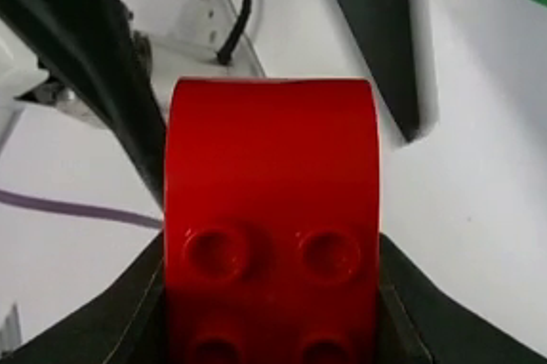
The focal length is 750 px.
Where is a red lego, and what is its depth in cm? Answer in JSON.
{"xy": [269, 233], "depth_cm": 10.8}
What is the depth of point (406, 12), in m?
0.15
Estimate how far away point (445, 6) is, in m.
0.43
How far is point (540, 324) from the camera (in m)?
0.36
